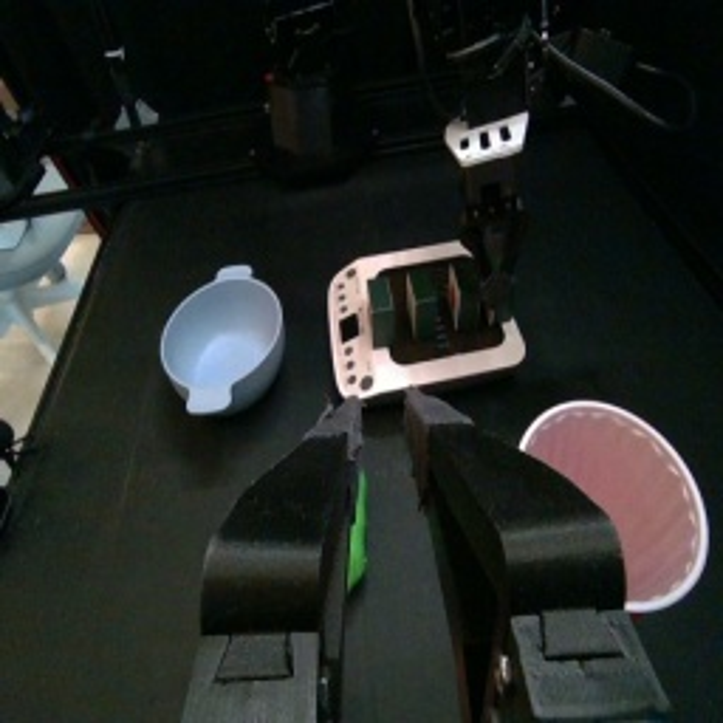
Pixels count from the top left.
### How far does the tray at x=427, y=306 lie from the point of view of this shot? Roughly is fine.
It's roughly 0.41 meters from the lens.

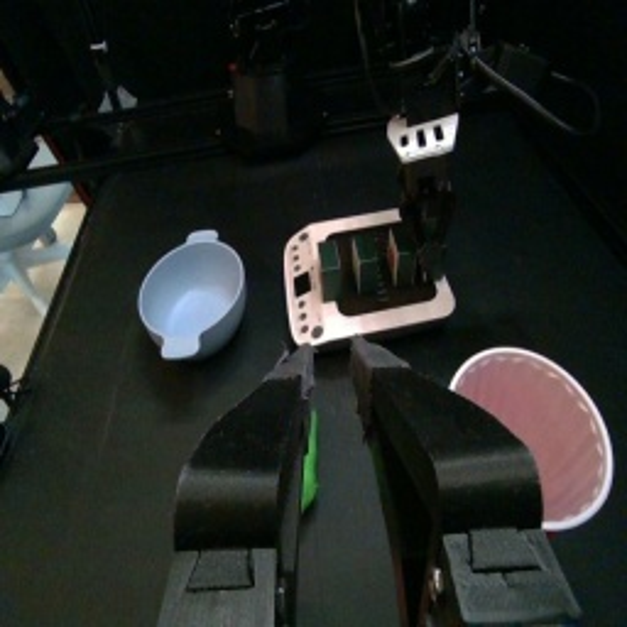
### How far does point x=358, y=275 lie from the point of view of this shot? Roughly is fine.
It's roughly 0.42 meters from the lens.

